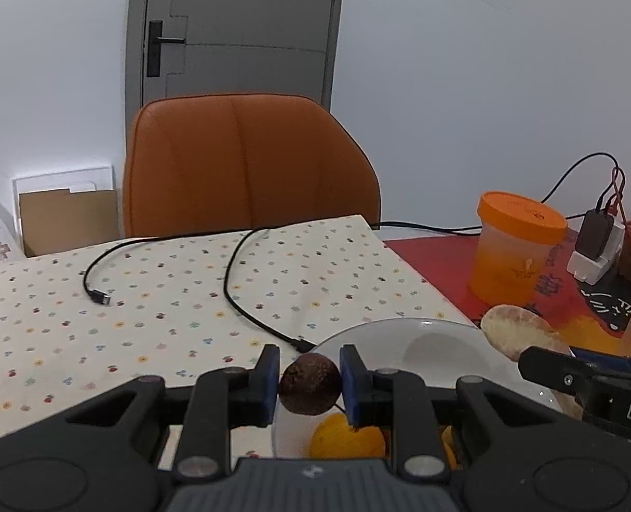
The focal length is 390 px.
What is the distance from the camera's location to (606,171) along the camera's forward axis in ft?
1.942

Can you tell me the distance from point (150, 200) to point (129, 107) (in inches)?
43.81

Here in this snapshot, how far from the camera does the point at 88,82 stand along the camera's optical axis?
1.194 meters

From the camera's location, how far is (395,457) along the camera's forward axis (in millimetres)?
63

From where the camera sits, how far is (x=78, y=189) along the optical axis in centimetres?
132.8

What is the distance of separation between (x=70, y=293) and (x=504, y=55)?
3.230 feet

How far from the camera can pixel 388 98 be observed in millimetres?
1251

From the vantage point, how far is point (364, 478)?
5.6 cm

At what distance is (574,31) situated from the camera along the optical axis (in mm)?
573

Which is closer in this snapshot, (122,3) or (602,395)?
(602,395)

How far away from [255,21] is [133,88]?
553 millimetres

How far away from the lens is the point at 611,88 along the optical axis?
21.05 inches

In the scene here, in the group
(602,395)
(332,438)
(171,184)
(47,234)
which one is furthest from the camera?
(47,234)

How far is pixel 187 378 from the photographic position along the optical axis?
0.823 ft

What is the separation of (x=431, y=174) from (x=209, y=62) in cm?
95.3

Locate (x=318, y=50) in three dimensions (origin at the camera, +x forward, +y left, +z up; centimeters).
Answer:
(150.0, -1.5, 88.5)

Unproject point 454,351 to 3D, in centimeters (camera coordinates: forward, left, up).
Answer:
(26.4, -10.2, -7.0)

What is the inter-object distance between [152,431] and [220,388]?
0.020m

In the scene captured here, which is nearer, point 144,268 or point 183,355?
point 183,355

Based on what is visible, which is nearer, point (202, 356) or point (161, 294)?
point (202, 356)

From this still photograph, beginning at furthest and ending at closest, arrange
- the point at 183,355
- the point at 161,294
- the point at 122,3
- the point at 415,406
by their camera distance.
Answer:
the point at 122,3 → the point at 161,294 → the point at 183,355 → the point at 415,406

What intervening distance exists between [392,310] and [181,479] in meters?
0.313

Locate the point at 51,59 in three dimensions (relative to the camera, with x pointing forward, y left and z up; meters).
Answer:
(1.079, 1.008, 0.760)
